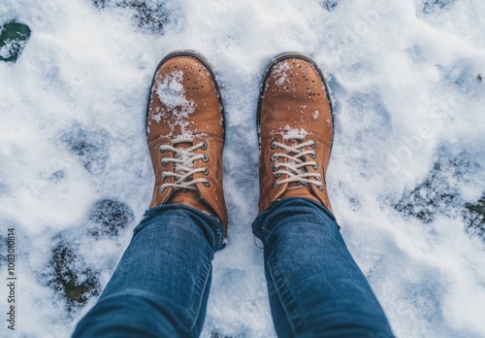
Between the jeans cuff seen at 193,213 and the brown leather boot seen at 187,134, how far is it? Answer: 13.8 cm
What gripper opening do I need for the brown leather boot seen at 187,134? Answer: 11.5 cm
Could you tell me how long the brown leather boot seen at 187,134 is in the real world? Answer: 28.1 cm
